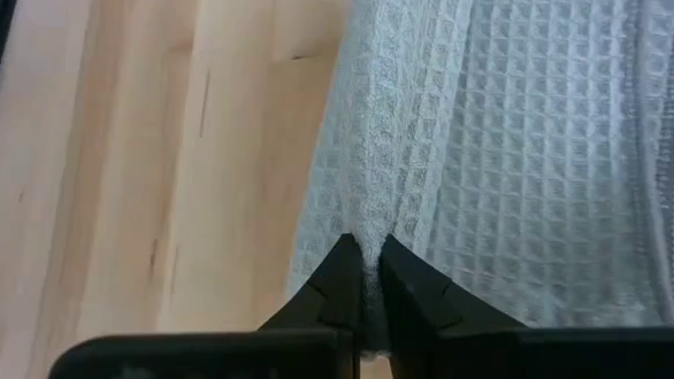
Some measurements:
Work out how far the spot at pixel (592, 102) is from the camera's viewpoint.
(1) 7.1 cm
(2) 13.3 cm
(2)

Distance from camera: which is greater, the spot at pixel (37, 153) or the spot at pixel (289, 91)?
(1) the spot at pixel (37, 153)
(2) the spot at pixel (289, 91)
(1)

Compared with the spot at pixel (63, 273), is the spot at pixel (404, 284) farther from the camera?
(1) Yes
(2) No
(2)

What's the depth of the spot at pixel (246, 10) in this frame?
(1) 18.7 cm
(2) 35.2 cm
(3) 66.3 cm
(1)

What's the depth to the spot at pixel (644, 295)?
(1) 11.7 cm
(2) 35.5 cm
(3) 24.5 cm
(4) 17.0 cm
(1)

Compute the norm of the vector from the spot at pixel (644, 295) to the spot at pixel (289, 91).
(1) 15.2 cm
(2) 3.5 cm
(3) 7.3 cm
(1)

